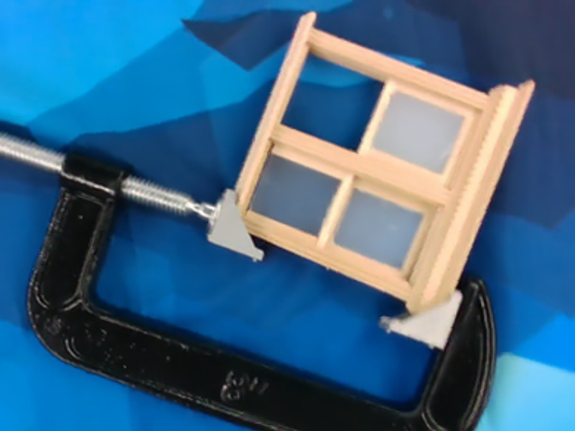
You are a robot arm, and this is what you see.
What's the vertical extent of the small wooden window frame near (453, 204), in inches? About 1.1 inches
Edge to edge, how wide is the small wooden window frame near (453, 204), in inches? About 5.8 inches
